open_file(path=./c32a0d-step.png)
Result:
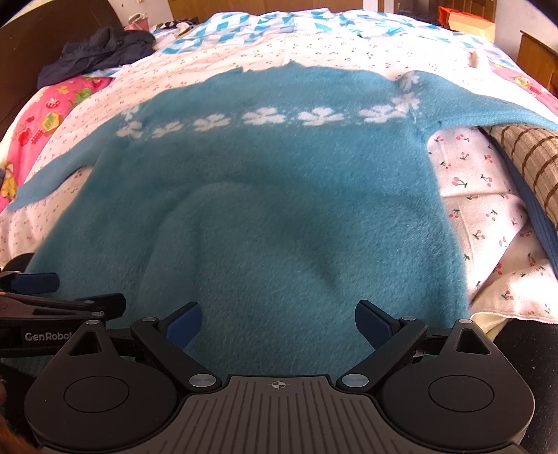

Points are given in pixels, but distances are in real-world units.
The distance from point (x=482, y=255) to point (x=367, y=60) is 417 mm.
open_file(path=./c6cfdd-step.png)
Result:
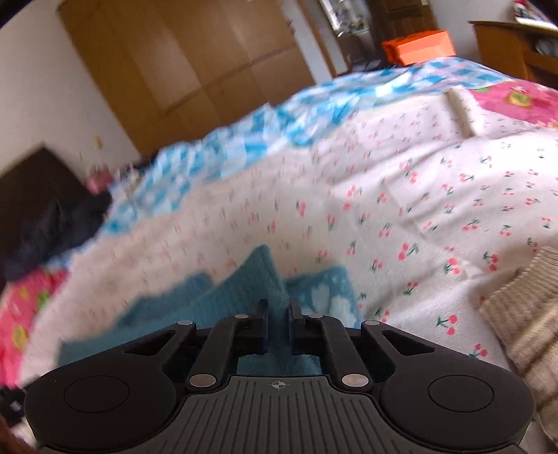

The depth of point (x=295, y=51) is 1654 mm.
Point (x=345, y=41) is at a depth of 3319 mm.
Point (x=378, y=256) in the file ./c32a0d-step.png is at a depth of 186 mm.
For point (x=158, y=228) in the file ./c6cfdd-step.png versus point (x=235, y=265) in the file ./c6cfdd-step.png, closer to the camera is point (x=235, y=265) in the file ./c6cfdd-step.png.
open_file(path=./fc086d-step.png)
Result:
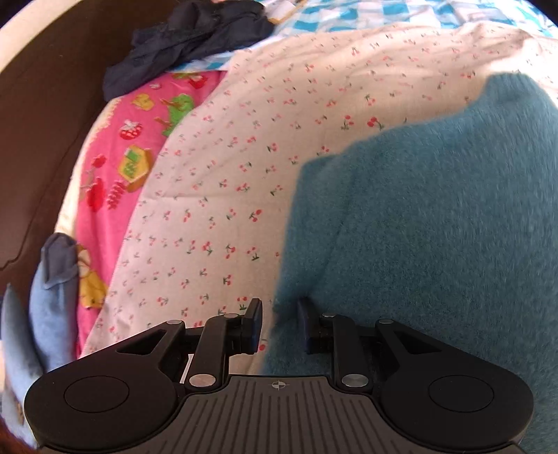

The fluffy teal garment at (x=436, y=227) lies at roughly 110 mm from the camera.
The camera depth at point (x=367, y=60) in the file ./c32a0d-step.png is 387 mm.
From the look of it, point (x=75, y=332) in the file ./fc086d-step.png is 303 mm from the camera.
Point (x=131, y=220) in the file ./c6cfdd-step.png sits 665 mm from the camera.
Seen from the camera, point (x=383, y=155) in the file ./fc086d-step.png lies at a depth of 139 mm.
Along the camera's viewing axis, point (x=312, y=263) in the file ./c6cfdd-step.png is 255 mm out.
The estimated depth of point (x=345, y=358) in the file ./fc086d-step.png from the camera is 65 mm.
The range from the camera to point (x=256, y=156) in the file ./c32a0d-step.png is 259 mm.
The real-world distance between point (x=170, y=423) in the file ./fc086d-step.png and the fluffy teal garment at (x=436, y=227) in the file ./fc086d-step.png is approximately 129 mm.
